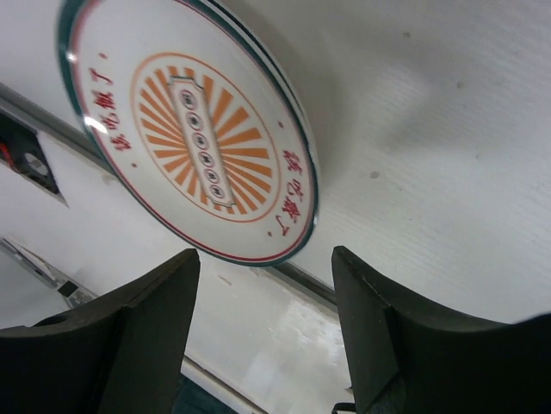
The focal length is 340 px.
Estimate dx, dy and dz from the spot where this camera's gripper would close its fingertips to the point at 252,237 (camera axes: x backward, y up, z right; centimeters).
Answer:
(-7.6, 0.1, -1.1)

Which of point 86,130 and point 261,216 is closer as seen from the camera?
point 261,216

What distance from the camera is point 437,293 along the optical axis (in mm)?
216

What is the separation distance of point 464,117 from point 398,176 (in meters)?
0.043

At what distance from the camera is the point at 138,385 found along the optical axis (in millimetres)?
84

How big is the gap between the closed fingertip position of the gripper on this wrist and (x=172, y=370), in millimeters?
59

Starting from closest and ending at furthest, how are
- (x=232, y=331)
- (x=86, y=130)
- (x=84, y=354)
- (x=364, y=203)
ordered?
(x=84, y=354), (x=364, y=203), (x=86, y=130), (x=232, y=331)

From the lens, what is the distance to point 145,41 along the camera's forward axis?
17.0 cm

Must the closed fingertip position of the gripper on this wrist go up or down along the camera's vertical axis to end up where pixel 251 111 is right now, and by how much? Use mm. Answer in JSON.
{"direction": "up", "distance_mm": 66}

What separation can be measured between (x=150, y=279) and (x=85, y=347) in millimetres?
44

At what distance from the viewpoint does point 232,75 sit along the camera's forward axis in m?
0.156

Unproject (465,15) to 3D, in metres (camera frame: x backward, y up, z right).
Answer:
(-0.119, 0.068, 0.067)

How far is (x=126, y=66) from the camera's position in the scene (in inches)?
7.43

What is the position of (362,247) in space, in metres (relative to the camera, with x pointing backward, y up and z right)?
(-0.222, -0.024, 0.055)

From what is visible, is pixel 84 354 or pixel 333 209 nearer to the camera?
pixel 84 354

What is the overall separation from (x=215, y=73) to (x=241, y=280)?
0.215 meters

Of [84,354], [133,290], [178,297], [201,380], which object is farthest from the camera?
[201,380]

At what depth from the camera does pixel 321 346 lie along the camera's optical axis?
34.0 cm

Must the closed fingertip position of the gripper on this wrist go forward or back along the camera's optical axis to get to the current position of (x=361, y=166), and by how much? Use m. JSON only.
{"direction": "forward", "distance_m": 0.032}

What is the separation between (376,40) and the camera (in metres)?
0.138

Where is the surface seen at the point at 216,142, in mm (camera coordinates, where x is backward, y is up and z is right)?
(-194, 38, -35)

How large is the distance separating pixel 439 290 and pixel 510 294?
0.038 metres

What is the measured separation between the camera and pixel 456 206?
170 millimetres

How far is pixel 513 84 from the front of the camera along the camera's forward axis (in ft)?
0.412

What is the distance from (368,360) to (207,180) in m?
0.159

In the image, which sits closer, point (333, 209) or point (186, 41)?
point (186, 41)

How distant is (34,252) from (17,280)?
10.02 inches
